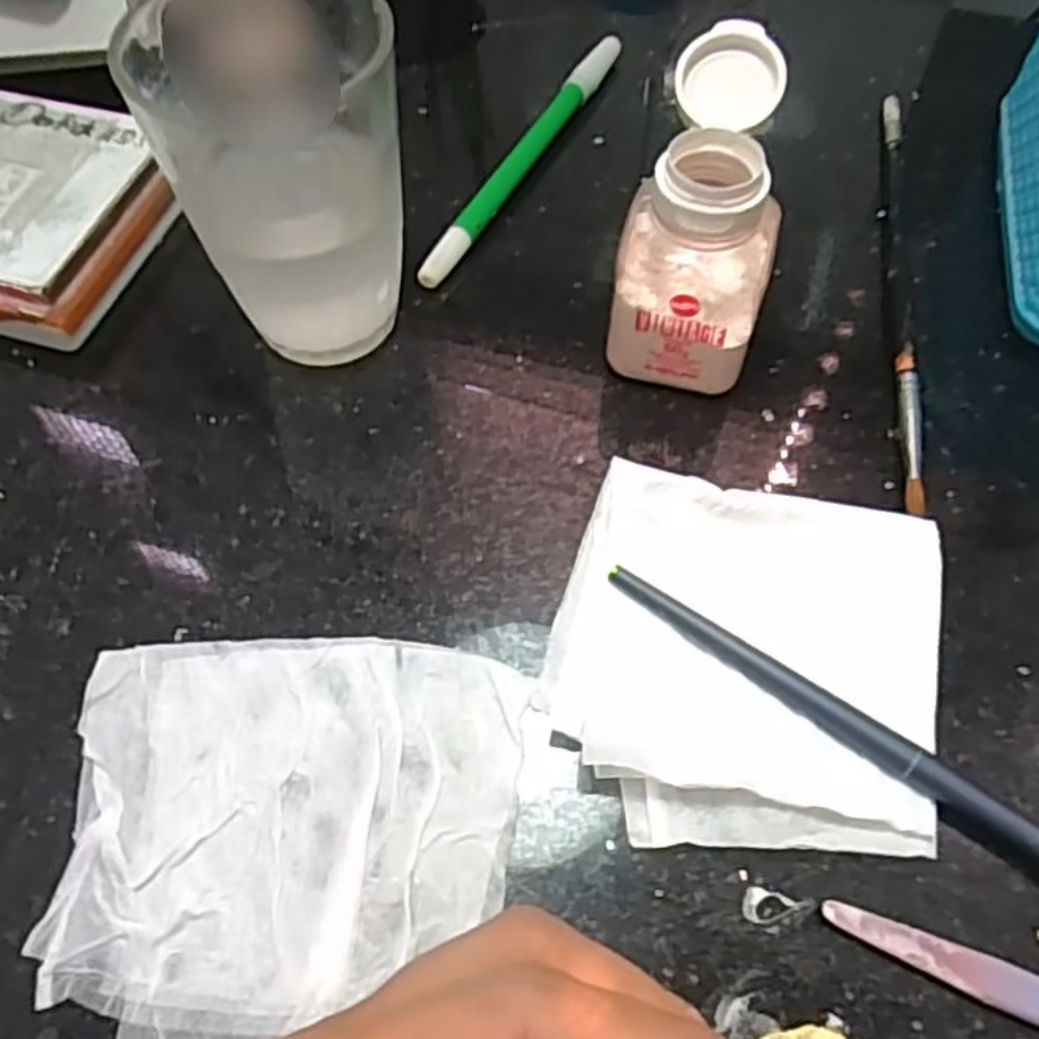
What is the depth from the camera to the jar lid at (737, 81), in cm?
24.1
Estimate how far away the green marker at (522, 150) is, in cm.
32.2
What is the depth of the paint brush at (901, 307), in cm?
29.1
